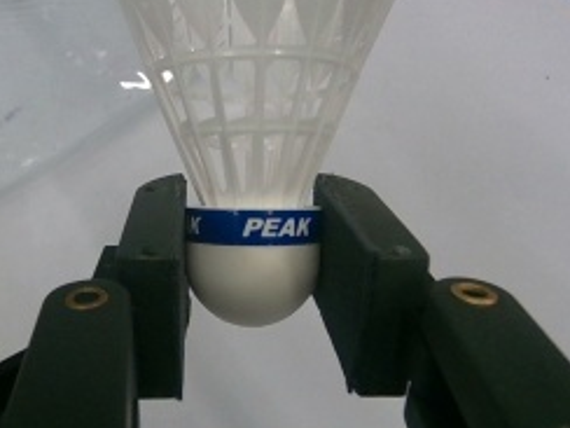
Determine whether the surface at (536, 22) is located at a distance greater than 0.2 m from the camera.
Yes.
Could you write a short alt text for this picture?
A dark two-jawed gripper holds a white shuttlecock with a blue band against a pale grey background.
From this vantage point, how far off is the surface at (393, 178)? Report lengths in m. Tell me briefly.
I'd estimate 0.254 m.
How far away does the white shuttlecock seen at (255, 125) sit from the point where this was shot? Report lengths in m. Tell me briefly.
Estimated at 0.089 m.
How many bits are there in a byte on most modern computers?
Eight bits
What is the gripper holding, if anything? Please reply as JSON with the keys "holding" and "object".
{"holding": true, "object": "white shuttlecock"}
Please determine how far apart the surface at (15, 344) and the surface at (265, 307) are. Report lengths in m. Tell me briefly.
The distance is about 0.178 m.
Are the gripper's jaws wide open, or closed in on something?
Closed in on something
